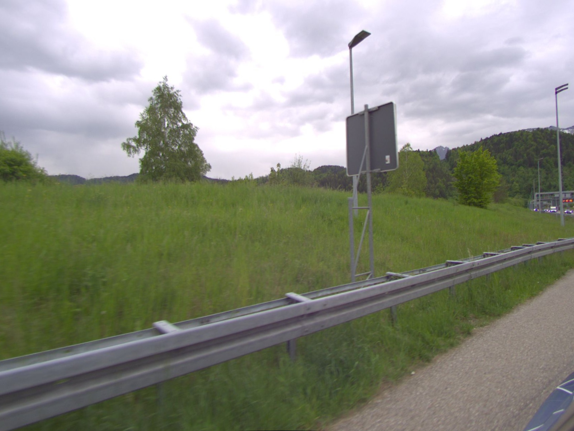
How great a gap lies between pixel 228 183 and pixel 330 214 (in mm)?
7964

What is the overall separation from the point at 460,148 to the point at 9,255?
37.5m

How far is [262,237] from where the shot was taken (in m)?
7.49

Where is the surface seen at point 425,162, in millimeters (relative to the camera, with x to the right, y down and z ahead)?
(18045, -6582, 46547)

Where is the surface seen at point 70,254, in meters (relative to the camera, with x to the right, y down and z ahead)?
(-2.53, 0.44, 4.14)

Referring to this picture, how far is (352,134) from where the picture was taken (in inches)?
239

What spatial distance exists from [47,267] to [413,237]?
9232 millimetres

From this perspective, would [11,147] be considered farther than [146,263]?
Yes

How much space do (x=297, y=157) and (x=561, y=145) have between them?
65.1ft

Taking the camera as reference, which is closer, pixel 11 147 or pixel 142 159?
pixel 11 147

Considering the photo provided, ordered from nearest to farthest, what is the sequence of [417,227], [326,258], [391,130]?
1. [391,130]
2. [326,258]
3. [417,227]

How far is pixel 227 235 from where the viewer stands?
6.93 m

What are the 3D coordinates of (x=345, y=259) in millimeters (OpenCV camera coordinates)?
(1119, 816, 6882)

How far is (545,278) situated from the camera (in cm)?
796

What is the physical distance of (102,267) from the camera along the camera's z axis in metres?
4.06

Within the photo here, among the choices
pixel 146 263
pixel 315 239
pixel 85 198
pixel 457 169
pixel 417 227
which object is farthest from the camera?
pixel 457 169

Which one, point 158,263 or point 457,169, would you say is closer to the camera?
point 158,263

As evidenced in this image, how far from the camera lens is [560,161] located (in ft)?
88.1

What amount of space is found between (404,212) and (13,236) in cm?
1579

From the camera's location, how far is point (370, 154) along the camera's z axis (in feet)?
18.6

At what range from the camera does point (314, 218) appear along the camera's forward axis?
10441mm

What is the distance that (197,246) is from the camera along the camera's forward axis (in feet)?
19.5

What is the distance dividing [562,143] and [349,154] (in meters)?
29.0
